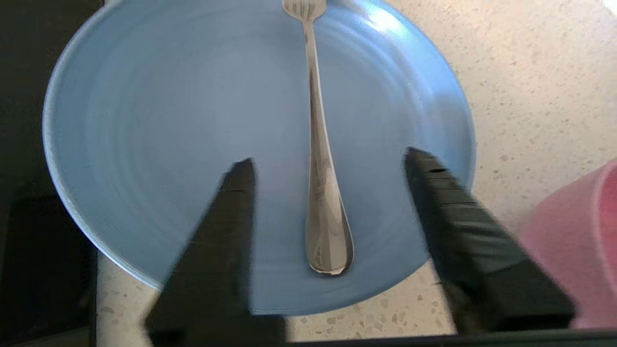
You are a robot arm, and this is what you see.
Estimate the distance that separates the pale-blue plate at <193, 121> and the silver utensil at <320, 193>. Use meters. Format: JSON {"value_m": 0.077}
Estimate the distance that separates the spot at pixel <343, 103> and the spot at pixel <177, 244>. Use meters. Format: JSON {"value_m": 0.117}
Estimate the distance that separates the spot at pixel <143, 200> and the spot at pixel <30, 178>. Use meters. Format: JSON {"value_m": 0.053}
Estimate the distance that separates the spot at pixel <294, 286> and the spot at pixel <413, 229>. Use meters. Format: JSON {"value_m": 0.063}
How far away does the pale-blue plate at <193, 121> sit from the point where this was shot? Use meters. Format: JSON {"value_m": 0.164}
Which of the silver utensil at <320, 193> and the spot at pixel <343, 103> is the camera farther from? Format: JSON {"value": "spot at pixel <343, 103>"}
The spot at pixel <275, 130> is how far from the camera? Use meters. Format: JSON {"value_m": 0.171}
